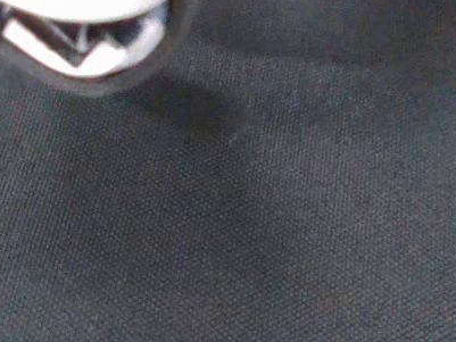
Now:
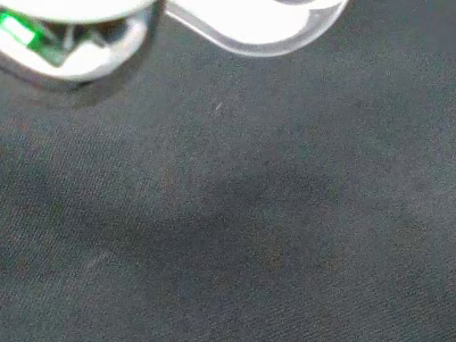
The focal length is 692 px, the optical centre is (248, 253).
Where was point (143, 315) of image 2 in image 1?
[298, 187]
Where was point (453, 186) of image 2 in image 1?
out of view
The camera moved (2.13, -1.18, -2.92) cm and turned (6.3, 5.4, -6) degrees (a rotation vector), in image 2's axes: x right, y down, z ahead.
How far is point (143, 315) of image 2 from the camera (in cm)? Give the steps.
In image 1: (298, 187)
Lens distortion: small
Corrected for the turn = (298, 187) rotated by (-6.3, -5.4, 6) degrees = (235, 265)
Shift in x = 235 - 143 = 92 px
Pixels from centre = 235 - 248 = -13 px
Depth = (focal length × move right - pixels from centre × move ahead) / shift = (692 × 2.13 - (-13) × (-2.92)) / 92 = (1473.96 - 37.96) / 92 = 1436 / 92 = 15.6 cm
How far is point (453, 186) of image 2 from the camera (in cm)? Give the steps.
In image 1: out of view, so can't triangulate
Depth by eye ≈ 19.4 cm
